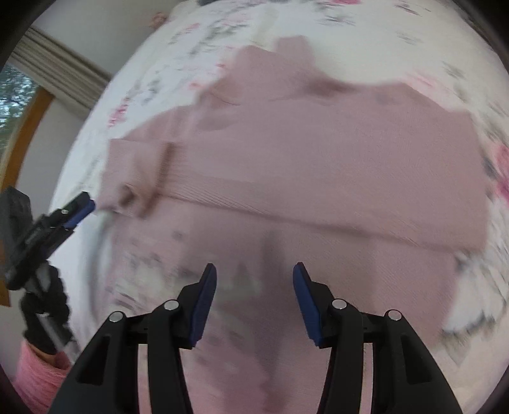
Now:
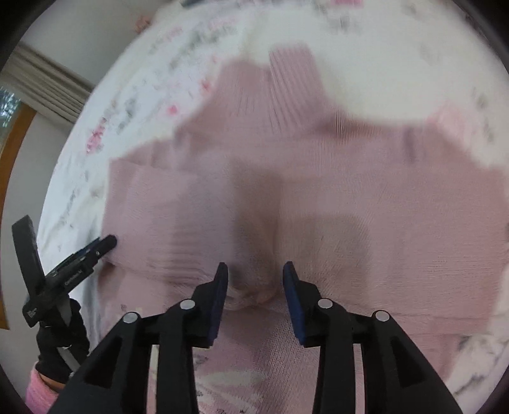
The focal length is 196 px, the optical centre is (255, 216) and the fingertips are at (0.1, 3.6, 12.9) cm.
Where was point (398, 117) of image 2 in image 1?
[380, 84]
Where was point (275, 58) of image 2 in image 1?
[281, 46]
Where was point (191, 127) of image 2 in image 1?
[210, 91]
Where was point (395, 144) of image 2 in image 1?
[376, 100]
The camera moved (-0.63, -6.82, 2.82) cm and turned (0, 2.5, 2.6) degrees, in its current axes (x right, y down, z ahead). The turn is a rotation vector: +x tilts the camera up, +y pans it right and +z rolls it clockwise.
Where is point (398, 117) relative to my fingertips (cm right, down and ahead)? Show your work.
In image 1: (380, 84)
Lens distortion: too large to triangulate
Estimated depth ~ 13.5 cm
Right of the camera ~ 14.1 cm
Down from the camera ~ -9.7 cm
From the fingertips = (right, down, depth) - fingertips = (14.1, -9.7, 13.5) - (0.1, 3.6, 12.9) = (14.0, -13.3, 0.6) cm
Between the fingers? no
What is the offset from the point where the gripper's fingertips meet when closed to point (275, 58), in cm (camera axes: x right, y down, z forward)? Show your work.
In image 1: (281, 46)
Lens distortion: too large to triangulate
Estimated depth ~ 18.6 cm
Right of the camera ~ 2.5 cm
Down from the camera ~ -20.0 cm
From the fingertips = (right, down, depth) - fingertips = (2.5, -20.0, 18.6) - (0.1, 3.6, 12.9) = (2.4, -23.6, 5.7) cm
Between the fingers? no
